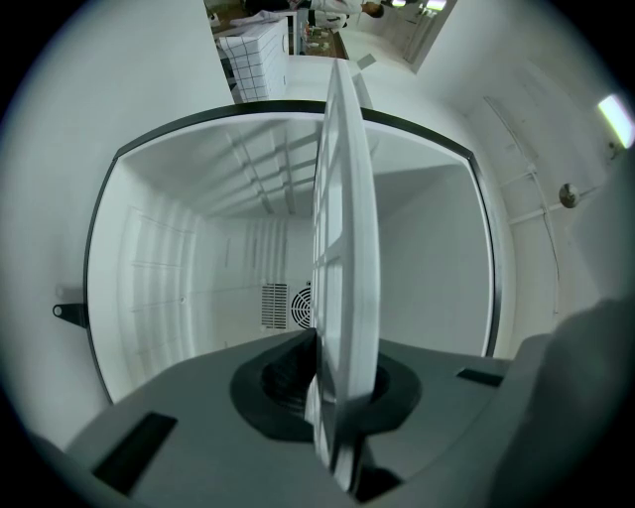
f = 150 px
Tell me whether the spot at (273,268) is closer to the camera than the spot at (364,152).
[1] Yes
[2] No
[2]

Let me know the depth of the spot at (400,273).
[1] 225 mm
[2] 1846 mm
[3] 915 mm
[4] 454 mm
[1]

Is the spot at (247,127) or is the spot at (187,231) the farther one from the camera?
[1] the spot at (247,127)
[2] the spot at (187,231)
[2]

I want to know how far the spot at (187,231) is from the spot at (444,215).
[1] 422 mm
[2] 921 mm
[1]

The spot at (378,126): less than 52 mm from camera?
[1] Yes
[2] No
[2]

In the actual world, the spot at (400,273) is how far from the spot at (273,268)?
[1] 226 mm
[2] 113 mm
[1]

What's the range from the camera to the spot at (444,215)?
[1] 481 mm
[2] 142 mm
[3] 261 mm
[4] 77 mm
[2]

